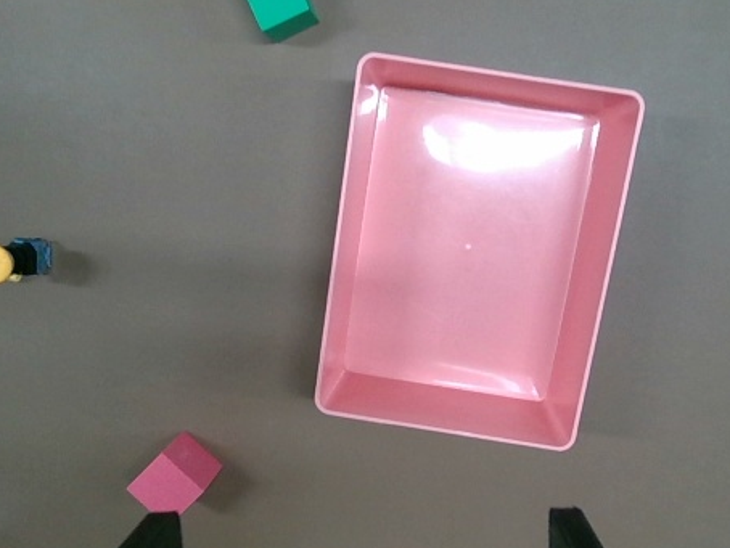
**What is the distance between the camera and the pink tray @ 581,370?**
0.552 m

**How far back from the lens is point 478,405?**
0.620 m

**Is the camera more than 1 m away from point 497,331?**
no

